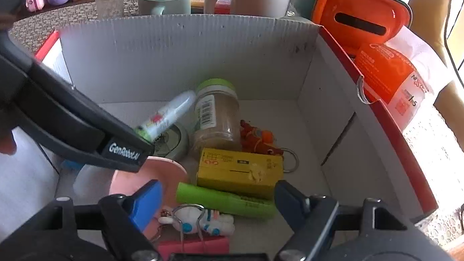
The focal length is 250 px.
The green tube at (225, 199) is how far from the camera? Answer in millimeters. 185 millimeters
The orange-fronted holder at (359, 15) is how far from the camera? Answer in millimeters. 310 millimeters
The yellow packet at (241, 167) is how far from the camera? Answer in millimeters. 193 millimeters
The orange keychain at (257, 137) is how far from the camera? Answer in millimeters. 236 millimeters
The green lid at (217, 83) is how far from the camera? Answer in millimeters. 237 millimeters
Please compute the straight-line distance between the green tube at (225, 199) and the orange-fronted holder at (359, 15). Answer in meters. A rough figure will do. 0.33 meters
